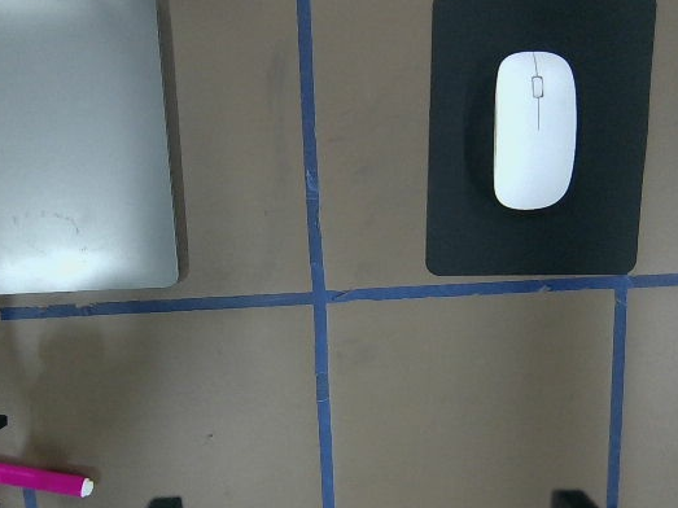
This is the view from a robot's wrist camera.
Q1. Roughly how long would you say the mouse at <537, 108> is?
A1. Approximately 111 mm

